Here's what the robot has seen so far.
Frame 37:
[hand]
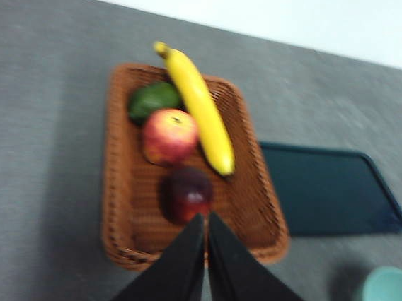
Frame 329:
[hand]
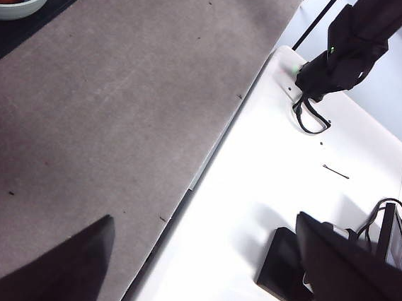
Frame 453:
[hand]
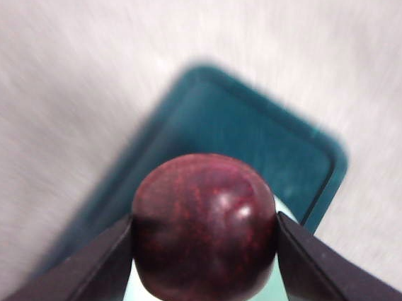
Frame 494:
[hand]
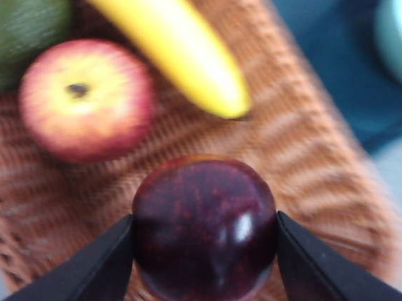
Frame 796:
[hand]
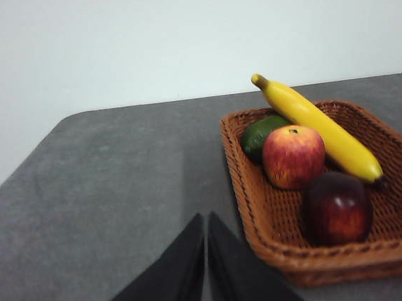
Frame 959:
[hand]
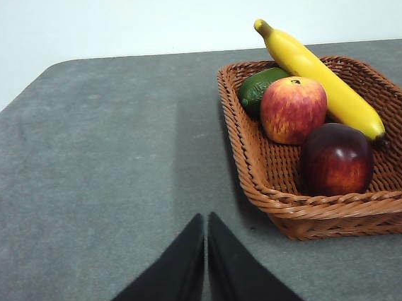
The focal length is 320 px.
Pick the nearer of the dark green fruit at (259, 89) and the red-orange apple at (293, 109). the red-orange apple
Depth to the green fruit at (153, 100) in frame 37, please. 42.5 centimeters
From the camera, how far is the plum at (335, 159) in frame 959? 25.7 centimeters
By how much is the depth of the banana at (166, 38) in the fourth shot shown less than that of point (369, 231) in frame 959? 5.7 centimeters
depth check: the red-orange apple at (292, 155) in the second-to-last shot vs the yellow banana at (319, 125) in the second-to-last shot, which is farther the yellow banana
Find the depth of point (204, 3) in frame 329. 50.9 centimeters
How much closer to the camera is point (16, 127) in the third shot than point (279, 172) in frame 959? 4.2 centimeters
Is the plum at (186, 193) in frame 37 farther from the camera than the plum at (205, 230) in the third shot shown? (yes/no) yes
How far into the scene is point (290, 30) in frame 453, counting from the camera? 30.8 centimeters
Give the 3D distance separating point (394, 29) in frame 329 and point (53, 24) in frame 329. 41.7 centimeters
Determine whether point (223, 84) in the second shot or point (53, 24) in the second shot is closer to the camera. point (53, 24) in the second shot
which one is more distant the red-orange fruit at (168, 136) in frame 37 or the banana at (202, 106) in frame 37 the banana
